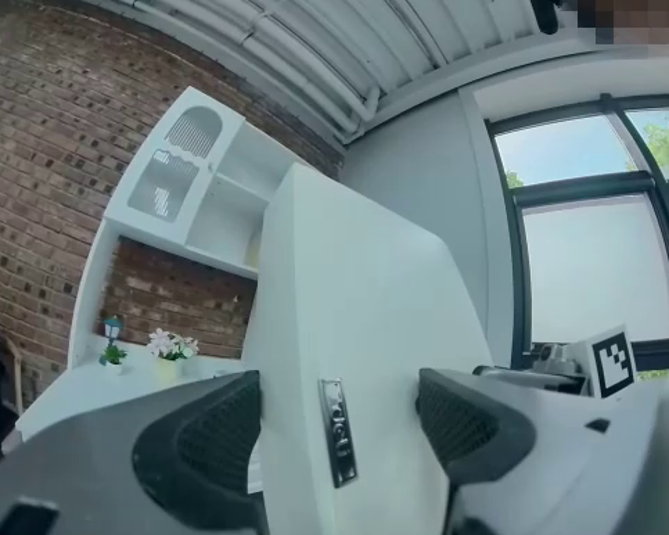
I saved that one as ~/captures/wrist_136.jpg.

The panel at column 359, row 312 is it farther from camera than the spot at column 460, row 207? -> no
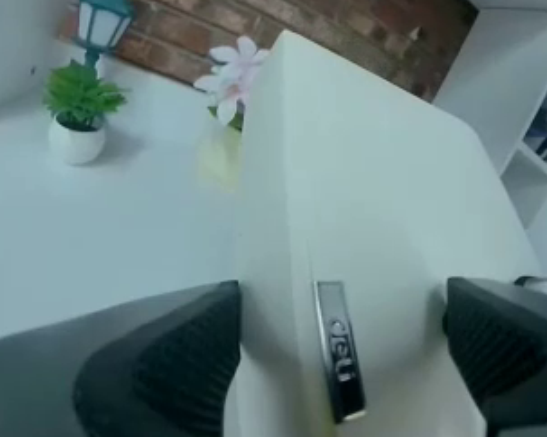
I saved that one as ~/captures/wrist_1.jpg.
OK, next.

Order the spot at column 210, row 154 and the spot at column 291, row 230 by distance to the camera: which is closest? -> the spot at column 291, row 230
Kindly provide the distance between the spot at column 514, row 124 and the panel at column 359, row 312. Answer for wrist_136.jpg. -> roughly 1917 millimetres
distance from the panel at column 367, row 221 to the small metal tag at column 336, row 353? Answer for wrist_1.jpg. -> roughly 43 millimetres
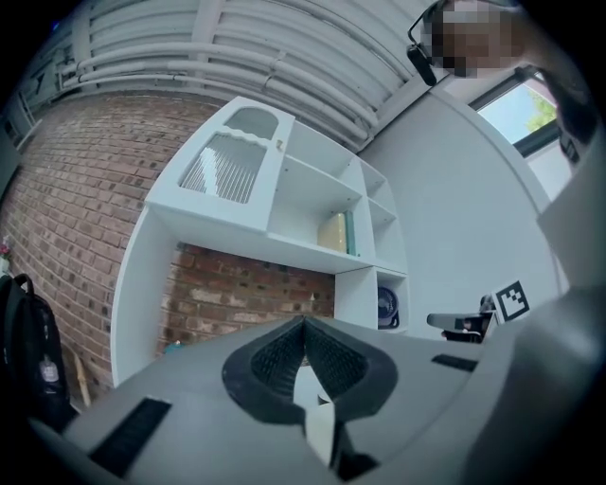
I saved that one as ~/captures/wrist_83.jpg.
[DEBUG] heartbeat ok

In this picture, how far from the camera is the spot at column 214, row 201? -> roughly 303 millimetres
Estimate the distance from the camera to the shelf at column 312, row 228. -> roughly 743 millimetres
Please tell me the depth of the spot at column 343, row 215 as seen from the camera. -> roughly 637 millimetres
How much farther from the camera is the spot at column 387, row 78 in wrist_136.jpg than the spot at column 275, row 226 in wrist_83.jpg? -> 662 millimetres
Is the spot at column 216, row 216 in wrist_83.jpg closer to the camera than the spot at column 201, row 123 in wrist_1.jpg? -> yes
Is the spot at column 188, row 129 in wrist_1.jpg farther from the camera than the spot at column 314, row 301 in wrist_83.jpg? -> no
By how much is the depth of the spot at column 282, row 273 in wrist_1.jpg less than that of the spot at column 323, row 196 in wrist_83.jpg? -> 579 millimetres
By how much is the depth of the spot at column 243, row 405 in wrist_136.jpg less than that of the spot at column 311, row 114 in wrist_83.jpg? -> 951 millimetres
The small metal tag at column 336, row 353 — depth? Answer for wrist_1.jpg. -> roughly 73 millimetres
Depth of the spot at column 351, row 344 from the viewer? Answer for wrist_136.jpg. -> roughly 86 millimetres
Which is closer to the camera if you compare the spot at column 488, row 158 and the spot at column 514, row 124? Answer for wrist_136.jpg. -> the spot at column 488, row 158
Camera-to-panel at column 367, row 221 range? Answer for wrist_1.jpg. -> roughly 91 millimetres
